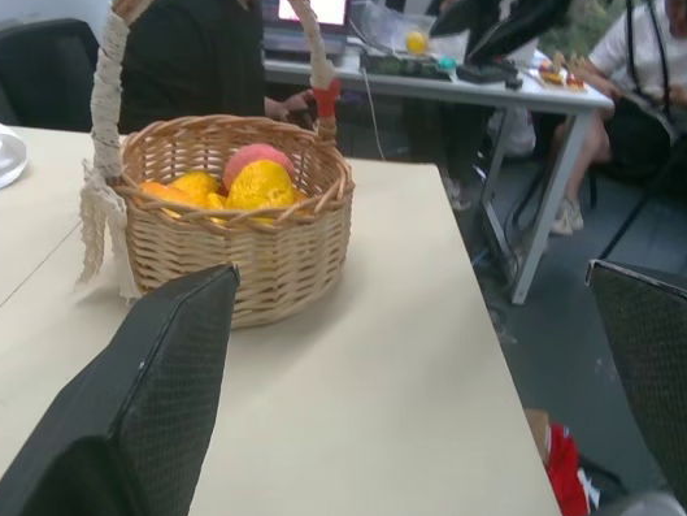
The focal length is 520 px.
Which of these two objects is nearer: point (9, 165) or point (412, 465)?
point (412, 465)

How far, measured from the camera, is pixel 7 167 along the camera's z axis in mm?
558

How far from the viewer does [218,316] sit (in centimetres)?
8.9

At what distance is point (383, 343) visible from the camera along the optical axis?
38.9 centimetres

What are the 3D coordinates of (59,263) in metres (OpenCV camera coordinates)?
(-0.233, 0.004, 0.423)

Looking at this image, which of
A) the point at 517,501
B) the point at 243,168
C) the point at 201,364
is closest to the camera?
the point at 201,364

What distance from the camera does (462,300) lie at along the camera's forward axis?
45.1 cm

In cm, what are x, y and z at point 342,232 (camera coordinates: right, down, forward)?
(-0.1, -2.1, 41.9)

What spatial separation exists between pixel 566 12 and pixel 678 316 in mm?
336

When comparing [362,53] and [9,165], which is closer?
[9,165]

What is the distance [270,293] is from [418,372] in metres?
0.121

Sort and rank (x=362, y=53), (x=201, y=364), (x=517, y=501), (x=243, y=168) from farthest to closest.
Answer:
(x=362, y=53) > (x=243, y=168) > (x=517, y=501) > (x=201, y=364)

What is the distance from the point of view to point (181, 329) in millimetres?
73

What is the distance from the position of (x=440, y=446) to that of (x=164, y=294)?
282 millimetres

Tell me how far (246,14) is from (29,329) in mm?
718

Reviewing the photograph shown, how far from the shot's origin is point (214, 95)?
868 millimetres

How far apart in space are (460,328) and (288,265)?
0.151 meters

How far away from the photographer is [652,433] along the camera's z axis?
80mm

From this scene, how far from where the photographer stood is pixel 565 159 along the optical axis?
112.9 cm

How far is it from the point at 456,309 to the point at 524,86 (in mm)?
814

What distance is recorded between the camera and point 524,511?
29.2 cm

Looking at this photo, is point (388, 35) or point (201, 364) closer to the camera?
point (201, 364)

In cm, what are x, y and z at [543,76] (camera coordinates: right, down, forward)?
(45.1, -41.1, 113.4)
